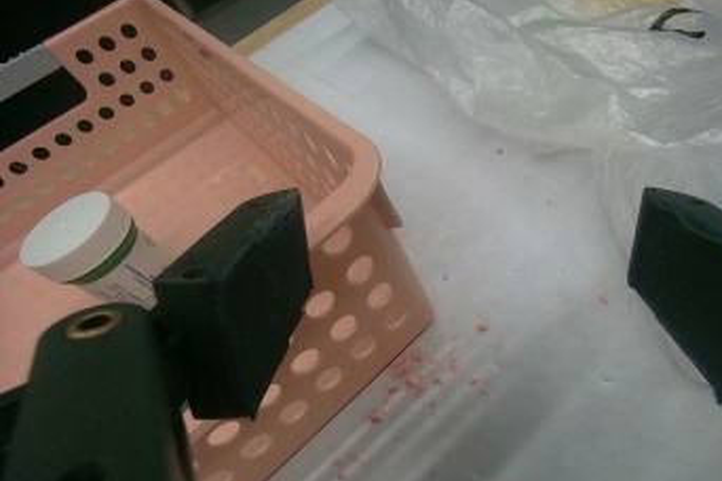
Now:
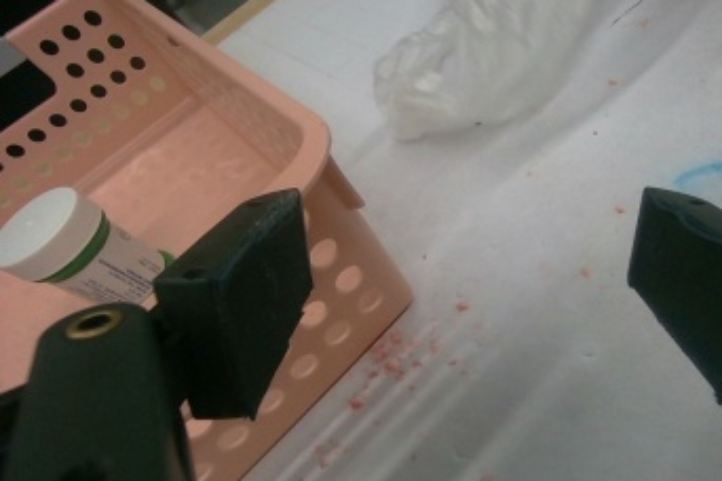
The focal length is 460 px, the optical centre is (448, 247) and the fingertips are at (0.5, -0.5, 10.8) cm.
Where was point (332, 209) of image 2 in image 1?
[373, 229]
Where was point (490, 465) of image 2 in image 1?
out of view
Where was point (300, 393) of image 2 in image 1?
[323, 405]
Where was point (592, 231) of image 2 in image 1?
[610, 260]
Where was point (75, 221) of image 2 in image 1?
[107, 225]
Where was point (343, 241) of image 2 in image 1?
[378, 259]
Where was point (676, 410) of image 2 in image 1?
[693, 436]
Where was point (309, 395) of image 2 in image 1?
[330, 408]
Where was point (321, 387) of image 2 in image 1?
[343, 400]
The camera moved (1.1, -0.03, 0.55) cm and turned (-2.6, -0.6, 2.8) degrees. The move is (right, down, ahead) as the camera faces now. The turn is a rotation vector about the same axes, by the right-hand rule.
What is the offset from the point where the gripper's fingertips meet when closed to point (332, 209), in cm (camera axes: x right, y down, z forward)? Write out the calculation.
Same point in image 1: (373, 229)
Lens distortion: small
With the camera's turn undone = (373, 229) rotated by (2.6, 0.6, -2.8) degrees = (376, 212)
Parallax in x = 376 - 332 = 44 px
Pixels from centre = 376 - 448 = -72 px
Depth = (focal length × move right - pixels from centre × move ahead) / parallax = (460 × 1.1 - (-72) × 0.55) / 44 = (506 - (-39.6)) / 44 = 545.6 / 44 = 12.4 cm
Right of the camera = (x - centre x) × depth / focal length = (332 - 448) × 12.4 / 460 = -3.1 cm
Down from the camera = (y - centre y) × depth / focal length = (209 - 247) × 12.4 / 460 = -1.0 cm
From the fingertips = (right, down, depth) - fingertips = (-3.1, -1.0, 12.4) - (0.5, -0.5, 10.8) = (-3.6, -0.5, 1.6) cm
Between the fingers? no
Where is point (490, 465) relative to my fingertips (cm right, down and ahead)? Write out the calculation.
Same point in image 1: out of view, so can't triangulate
Depth by eye ≈ 13.6 cm
Right of the camera = (x - centre x) × depth / focal length = (490 - 448) × 13.6 / 460 = 1.2 cm
Down from the camera = (y - centre y) × depth / focal length = (465 - 247) × 13.6 / 460 = 6.4 cm
From the fingertips = (right, down, depth) - fingertips = (1.2, 6.4, 13.6) - (0.5, -0.5, 10.8) = (0.7, 6.9, 2.8) cm
Between the fingers? no
